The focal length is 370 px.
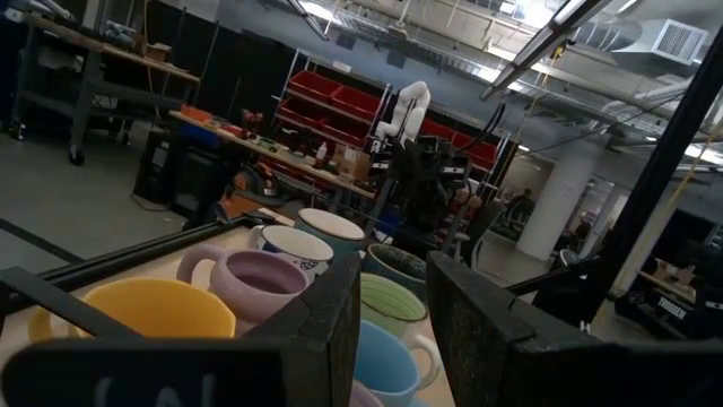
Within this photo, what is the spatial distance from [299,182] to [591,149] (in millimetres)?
3655

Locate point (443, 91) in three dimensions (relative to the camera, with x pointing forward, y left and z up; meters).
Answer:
(4.726, -1.029, 1.497)

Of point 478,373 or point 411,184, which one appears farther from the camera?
point 411,184

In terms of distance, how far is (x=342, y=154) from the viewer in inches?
121.99

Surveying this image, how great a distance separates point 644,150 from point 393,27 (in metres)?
3.403

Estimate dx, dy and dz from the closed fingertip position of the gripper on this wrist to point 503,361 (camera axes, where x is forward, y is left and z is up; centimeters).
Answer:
(-4.7, -1.4, -0.7)

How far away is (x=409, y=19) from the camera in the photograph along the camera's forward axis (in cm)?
405.2

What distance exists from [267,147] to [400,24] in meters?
2.605

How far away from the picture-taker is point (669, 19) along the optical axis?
2.757 metres

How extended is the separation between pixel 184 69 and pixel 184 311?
4.669 metres

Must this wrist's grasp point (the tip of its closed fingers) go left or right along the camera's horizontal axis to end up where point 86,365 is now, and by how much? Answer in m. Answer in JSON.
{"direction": "left", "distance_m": 0.036}

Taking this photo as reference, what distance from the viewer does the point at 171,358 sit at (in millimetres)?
34

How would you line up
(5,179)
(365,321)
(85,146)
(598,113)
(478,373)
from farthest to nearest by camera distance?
(598,113), (85,146), (5,179), (365,321), (478,373)

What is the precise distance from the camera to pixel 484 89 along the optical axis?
4645 mm

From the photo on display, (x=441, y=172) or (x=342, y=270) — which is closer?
(x=342, y=270)

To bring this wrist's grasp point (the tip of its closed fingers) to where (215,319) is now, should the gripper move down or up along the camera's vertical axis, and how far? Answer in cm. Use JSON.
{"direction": "down", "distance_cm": 6.0}

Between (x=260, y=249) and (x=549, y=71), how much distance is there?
13.739ft

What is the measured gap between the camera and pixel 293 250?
0.367 meters

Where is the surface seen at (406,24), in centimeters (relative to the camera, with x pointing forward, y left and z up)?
(440.1, -51.1, 220.4)

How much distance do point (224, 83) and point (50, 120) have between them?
1.656 m

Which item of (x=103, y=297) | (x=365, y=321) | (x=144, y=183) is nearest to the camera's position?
(x=103, y=297)

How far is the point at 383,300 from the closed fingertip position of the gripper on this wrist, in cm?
26.3

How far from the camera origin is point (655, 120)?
4.026 metres

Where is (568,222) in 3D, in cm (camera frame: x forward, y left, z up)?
(451.5, -254.6, -19.2)

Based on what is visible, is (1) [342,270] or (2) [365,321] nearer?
(1) [342,270]

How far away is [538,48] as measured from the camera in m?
3.009

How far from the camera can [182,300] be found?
263mm
